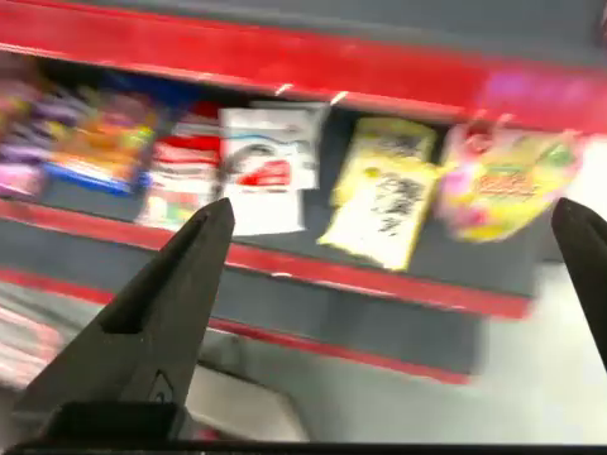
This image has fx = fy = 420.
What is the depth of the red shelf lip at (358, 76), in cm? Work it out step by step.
Real span ~ 4.2 cm
Opposite edges: (355, 104), (363, 40)
Span in the image = sqrt((363 - 355)**2 + (104 - 40)**2) = 64 px
Distance = focal length * real span / span in the image = 420 * 4.2 / 64 = 27.6 cm
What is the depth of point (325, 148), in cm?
74.2
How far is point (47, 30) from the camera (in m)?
0.303
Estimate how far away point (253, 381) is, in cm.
102.0
